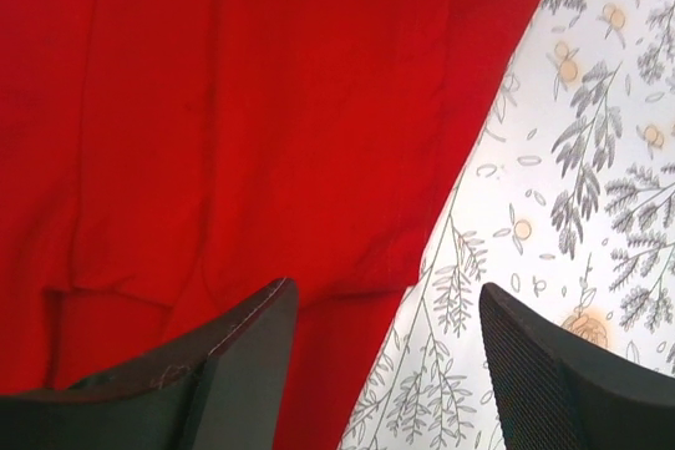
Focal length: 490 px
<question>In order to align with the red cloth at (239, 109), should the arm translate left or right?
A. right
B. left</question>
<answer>B.</answer>
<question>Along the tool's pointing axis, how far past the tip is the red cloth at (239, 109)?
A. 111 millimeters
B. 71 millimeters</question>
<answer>B.</answer>
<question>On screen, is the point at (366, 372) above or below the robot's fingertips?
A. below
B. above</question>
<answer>A.</answer>
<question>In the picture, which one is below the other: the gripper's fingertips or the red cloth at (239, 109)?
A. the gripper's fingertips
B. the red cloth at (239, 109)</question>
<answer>A.</answer>
